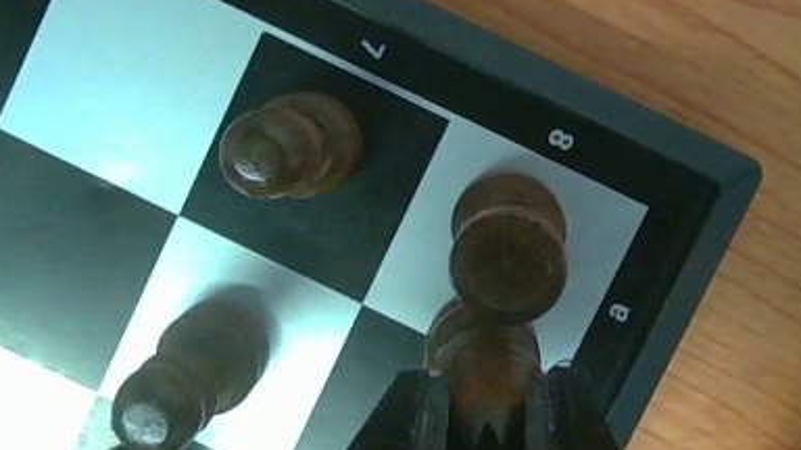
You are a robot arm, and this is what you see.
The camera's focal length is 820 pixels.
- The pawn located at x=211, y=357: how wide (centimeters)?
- I'd say 1.2 cm.
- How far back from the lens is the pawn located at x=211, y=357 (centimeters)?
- About 11.2 cm.
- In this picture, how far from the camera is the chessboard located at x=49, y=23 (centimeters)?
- Roughly 12.4 cm.
